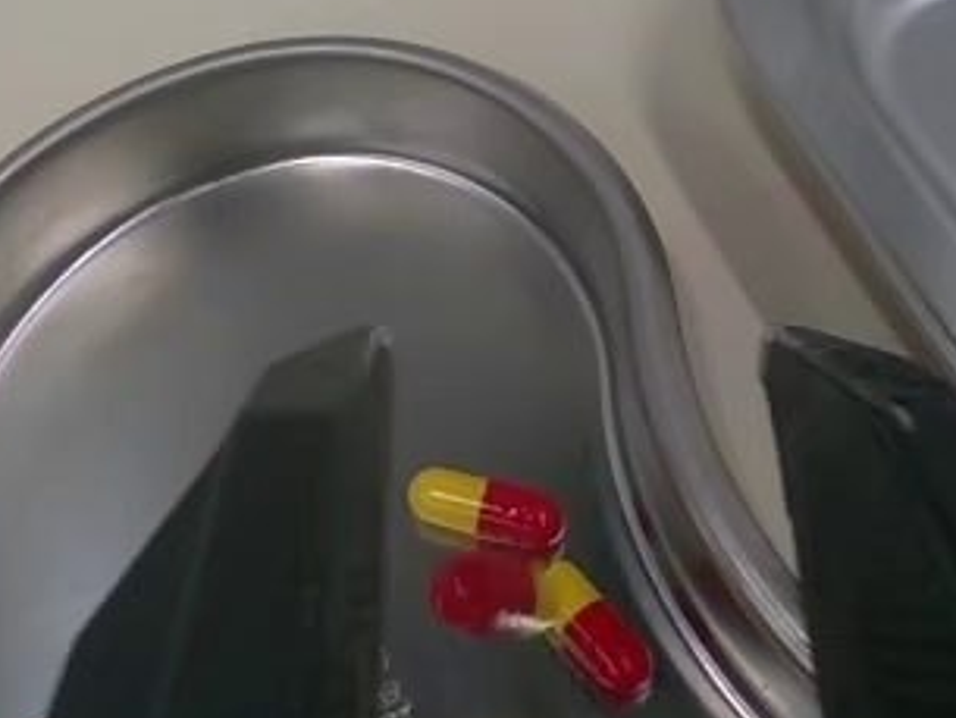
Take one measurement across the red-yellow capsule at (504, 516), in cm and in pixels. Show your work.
True span ≈ 2.0 cm
Edge pixels: (410, 496), (566, 530)
Apparent span = √((566 - 410)² + (530 - 496)²) = 160 px
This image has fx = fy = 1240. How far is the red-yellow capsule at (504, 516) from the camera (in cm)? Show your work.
Distance = focal length · true span / apparent span = 1240 · 2.0 / 160 = 15.5 cm
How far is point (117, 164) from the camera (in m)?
0.18
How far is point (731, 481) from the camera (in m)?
0.15
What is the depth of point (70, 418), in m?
0.17
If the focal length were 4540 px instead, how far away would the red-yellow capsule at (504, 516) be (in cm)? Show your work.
Distance = focal length · true span / apparent span = 4540 · 2.0 / 160 = 56.8 cm
